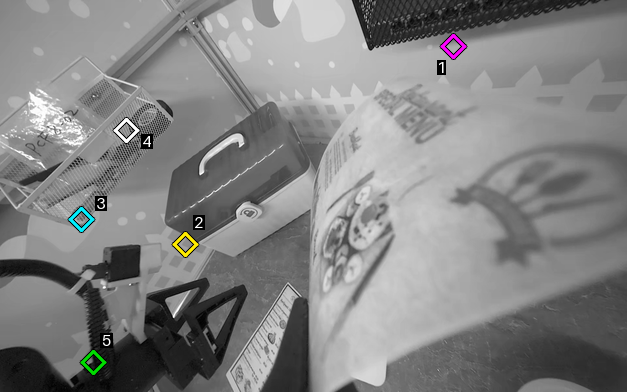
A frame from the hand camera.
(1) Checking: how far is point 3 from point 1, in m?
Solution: 0.708
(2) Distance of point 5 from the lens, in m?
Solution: 0.187
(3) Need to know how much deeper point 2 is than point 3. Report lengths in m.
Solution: 0.288
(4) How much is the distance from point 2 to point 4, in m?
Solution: 0.380
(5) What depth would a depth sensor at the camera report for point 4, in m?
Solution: 0.404
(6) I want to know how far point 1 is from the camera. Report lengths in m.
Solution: 0.371
